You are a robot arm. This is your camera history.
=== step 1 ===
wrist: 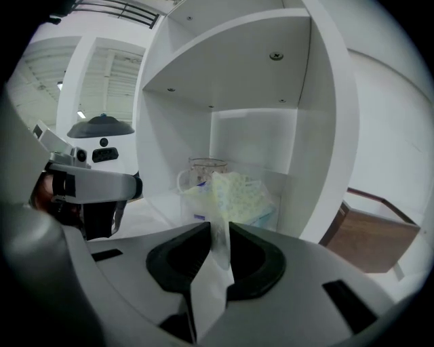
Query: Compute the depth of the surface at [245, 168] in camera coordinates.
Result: 30.4 centimetres
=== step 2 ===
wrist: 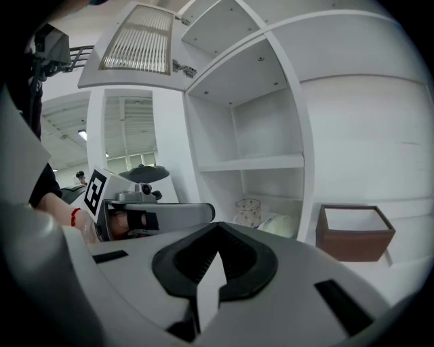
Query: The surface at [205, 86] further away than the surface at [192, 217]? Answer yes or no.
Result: Yes
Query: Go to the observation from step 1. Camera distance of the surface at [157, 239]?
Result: 6.4 centimetres
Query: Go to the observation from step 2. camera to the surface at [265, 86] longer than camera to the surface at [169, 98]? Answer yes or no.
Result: No
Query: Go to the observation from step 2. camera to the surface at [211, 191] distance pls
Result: 33.6 centimetres
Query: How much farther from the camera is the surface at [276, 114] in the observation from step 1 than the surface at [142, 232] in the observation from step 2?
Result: 13.5 centimetres
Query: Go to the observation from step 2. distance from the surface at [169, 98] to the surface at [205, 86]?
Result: 97.3 centimetres
